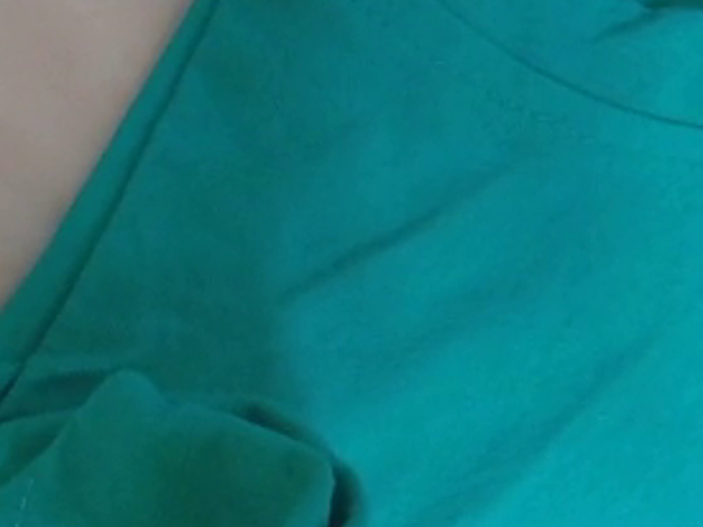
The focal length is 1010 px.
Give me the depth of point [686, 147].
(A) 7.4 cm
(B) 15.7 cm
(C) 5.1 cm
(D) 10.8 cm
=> (B)
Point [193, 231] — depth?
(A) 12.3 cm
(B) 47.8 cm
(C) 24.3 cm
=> (A)
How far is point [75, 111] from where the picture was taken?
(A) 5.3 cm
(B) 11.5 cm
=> (B)
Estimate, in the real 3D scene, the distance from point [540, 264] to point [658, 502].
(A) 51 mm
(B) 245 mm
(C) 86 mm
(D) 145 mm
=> (A)
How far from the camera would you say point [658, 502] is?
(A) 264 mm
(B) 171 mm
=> (B)
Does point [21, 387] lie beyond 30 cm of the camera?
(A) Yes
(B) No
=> (B)
